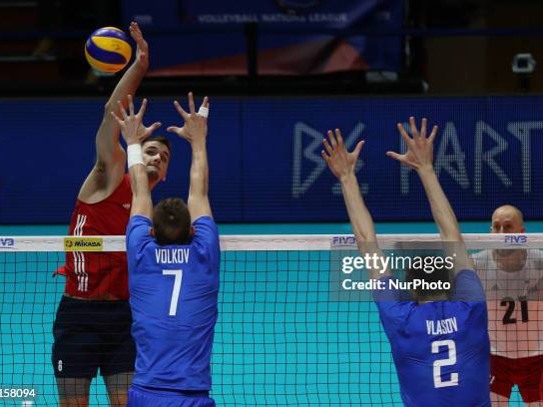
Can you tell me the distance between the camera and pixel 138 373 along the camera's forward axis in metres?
12.0

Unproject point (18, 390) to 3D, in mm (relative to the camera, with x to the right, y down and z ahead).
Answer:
(-2235, 1653, 18739)

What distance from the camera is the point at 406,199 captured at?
3668cm

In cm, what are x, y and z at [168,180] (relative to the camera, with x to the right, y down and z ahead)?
(-180, -41, 3697)

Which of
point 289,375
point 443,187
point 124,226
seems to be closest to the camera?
point 124,226

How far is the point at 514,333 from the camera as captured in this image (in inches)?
620

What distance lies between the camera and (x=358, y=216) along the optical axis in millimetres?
12171

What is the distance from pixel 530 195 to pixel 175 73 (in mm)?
7833

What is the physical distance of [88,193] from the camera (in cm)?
1529

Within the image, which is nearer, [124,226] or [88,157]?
[124,226]

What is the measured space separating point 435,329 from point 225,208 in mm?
26272

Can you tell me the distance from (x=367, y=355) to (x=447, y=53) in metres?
27.6

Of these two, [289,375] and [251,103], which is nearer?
[289,375]

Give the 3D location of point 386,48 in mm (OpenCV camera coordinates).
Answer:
(2176, -2929, 40027)

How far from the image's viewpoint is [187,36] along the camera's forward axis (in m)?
40.8

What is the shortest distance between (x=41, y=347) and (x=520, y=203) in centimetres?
1607

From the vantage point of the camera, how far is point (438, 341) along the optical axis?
10967 millimetres

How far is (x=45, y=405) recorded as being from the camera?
17800 millimetres

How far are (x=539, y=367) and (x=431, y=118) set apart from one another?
20.9m

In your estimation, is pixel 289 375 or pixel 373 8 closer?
pixel 289 375

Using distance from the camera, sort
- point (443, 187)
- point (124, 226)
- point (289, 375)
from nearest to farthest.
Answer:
point (124, 226) → point (289, 375) → point (443, 187)

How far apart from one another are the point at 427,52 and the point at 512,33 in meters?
10.9

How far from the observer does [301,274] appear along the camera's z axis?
28.6 metres
